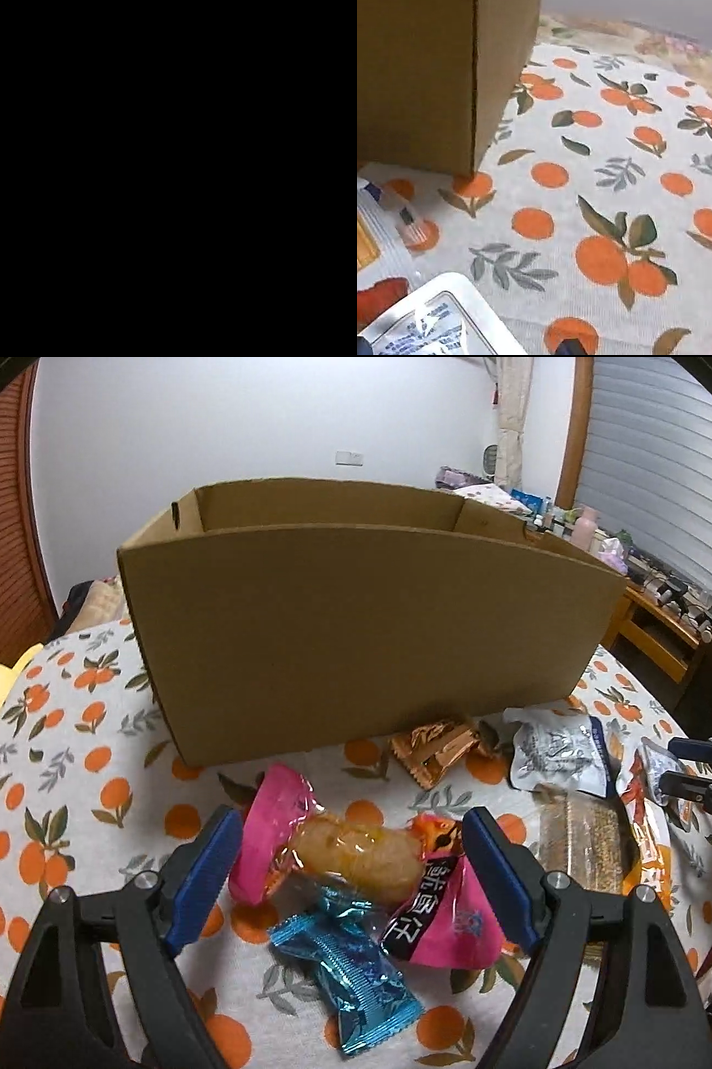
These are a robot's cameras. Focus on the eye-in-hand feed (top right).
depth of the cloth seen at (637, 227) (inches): 7.7
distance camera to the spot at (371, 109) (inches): 7.3
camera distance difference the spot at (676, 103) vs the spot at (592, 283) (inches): 5.7
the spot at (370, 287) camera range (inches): 5.1
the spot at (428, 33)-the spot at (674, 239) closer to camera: spot at (428, 33)
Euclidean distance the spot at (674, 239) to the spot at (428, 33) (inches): 5.8
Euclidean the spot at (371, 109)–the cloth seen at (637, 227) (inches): 5.6
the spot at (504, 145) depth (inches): 9.3
